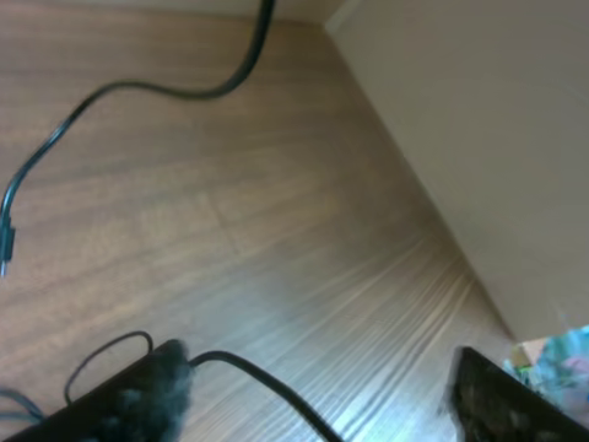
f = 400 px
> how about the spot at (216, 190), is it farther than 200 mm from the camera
yes
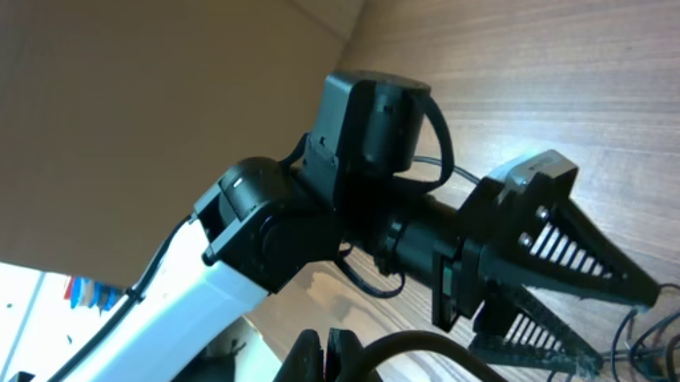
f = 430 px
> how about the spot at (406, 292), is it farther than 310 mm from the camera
yes
